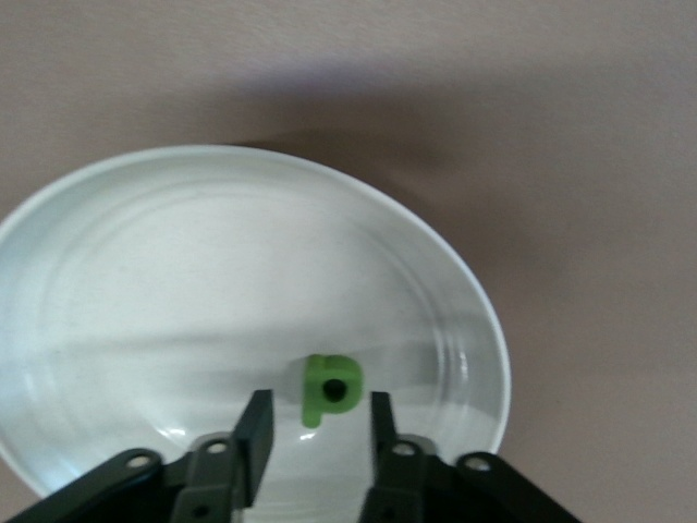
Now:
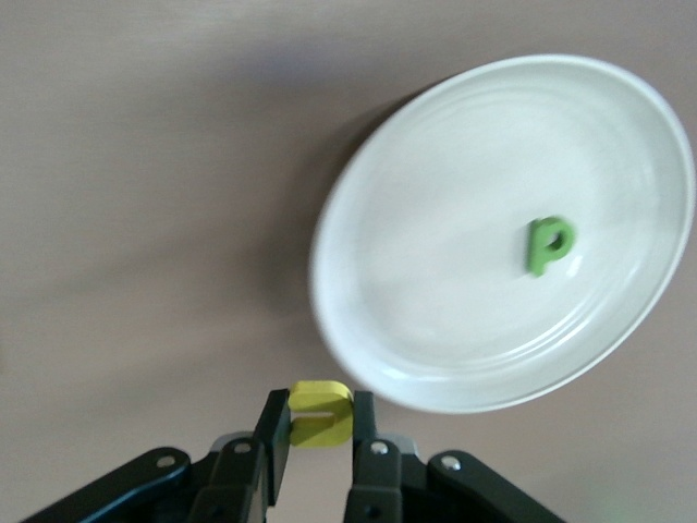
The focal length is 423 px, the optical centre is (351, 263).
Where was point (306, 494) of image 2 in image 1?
out of view
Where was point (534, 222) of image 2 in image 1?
[310, 358]
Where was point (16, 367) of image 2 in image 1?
out of view
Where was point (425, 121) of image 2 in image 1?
[142, 198]
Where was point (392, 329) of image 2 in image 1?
[120, 441]
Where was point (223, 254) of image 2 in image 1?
out of view
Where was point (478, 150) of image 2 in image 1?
[229, 251]
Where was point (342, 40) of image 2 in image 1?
[38, 69]
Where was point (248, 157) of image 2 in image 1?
out of view
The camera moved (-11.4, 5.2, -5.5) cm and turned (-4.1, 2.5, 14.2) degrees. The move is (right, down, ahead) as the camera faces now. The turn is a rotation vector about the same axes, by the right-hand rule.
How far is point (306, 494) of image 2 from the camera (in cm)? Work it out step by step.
Same point in image 1: out of view, so can't triangulate
Estimated depth ≈ 31.3 cm
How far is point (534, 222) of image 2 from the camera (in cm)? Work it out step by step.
Same point in image 1: (310, 358)
Lens distortion: small
With the camera's turn undone = (310, 358) rotated by (4.1, -2.5, -14.2) degrees = (313, 337)
Parallax in x = 313 - 534 = -221 px
Pixels from centre = 313 - 351 = -38 px
Depth = (focal length * move right - pixels from centre * move ahead) / parallax = (423 * (-11.4) - (-38) * (-5.5)) / (-221) = (-4822.2 - 209) / (-221) = -5031.2 / (-221) = 22.8 cm
